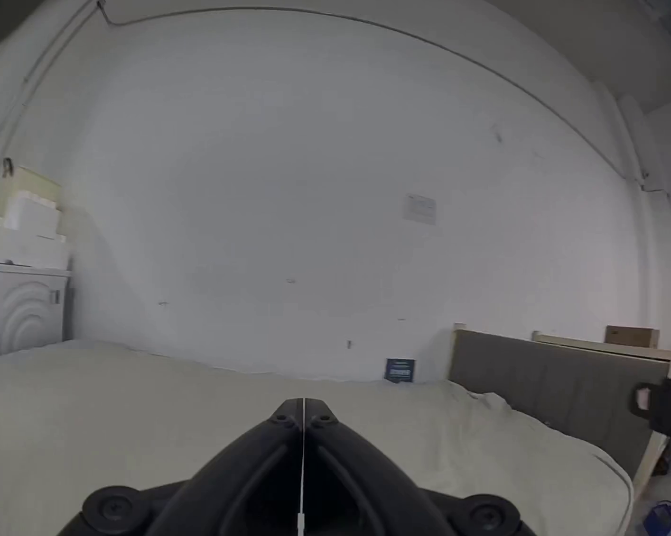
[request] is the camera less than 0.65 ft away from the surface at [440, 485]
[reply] No.
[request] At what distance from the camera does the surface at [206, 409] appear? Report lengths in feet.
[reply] 2.2 ft.
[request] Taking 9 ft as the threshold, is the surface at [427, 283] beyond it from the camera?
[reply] No.
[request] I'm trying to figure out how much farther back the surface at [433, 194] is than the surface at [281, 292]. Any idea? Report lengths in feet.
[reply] 0.8 ft.
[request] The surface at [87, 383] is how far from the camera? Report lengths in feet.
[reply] 1.8 ft.
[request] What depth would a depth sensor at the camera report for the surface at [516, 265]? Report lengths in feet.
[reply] 5.4 ft.
